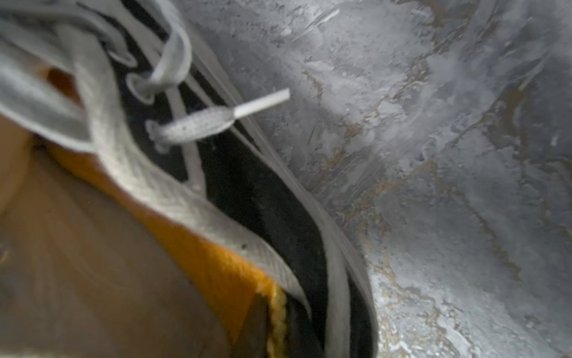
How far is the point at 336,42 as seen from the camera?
5.38 inches

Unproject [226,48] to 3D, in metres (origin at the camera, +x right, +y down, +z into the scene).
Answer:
(-0.034, -0.069, 0.139)

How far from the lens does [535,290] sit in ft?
0.464

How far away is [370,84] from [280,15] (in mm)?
61

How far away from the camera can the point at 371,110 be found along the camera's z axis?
13.8cm

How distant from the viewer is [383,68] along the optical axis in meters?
0.137

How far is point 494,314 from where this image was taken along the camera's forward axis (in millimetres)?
143

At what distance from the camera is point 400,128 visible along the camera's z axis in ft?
0.454

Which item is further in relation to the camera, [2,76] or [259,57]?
[259,57]

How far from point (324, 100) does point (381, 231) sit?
74mm

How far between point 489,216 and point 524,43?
0.087m

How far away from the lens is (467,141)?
0.137m

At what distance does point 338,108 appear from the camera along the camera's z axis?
13.9 centimetres

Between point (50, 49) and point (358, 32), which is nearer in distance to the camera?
point (50, 49)

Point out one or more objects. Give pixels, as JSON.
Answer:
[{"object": "insole", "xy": [85, 256]}]

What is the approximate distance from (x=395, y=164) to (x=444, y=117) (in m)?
0.035

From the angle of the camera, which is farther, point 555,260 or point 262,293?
point 555,260

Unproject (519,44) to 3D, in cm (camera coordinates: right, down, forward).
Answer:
(12.2, -6.6, 13.3)
